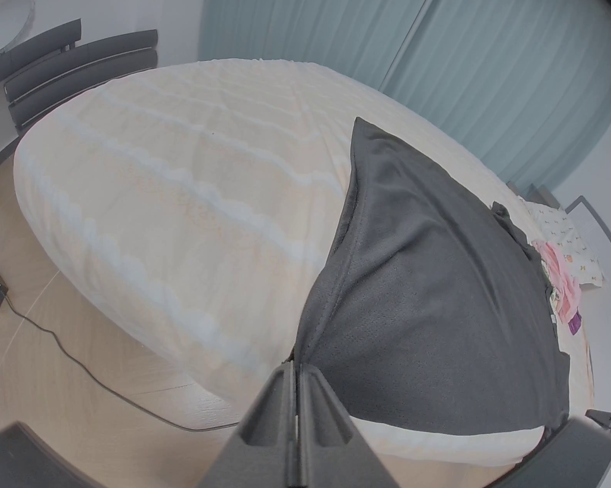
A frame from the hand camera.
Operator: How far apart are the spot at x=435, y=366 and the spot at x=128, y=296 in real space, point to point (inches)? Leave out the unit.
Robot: 8.3
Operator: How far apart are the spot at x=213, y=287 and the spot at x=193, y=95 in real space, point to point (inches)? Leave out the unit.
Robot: 12.7
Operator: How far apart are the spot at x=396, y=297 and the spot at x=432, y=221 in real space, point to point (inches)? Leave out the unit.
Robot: 4.6
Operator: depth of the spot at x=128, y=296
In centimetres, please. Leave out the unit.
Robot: 9.4
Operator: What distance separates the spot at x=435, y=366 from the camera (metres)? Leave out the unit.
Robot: 0.112
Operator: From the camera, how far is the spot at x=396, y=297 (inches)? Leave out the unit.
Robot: 5.1
